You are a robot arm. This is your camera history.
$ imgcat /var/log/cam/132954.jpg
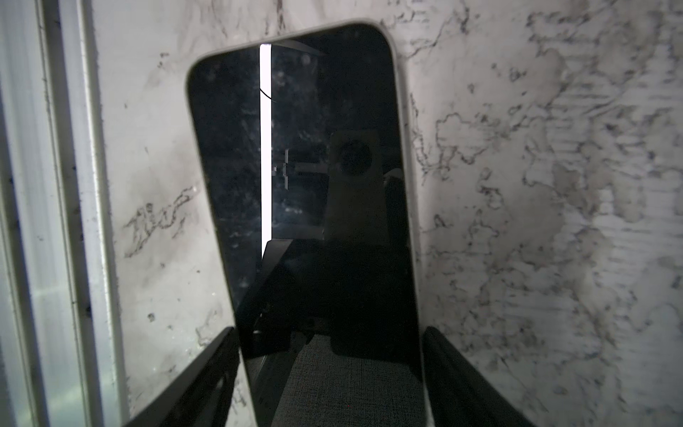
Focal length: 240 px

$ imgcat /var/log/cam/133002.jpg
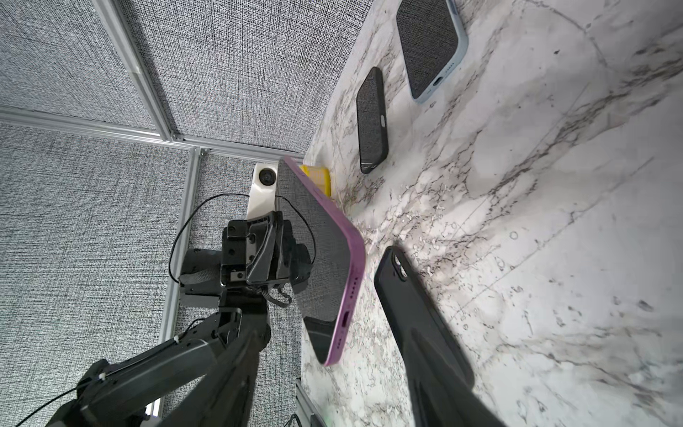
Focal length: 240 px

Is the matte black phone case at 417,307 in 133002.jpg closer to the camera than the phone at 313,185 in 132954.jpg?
Nope.
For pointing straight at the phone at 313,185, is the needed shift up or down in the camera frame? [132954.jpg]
Up.
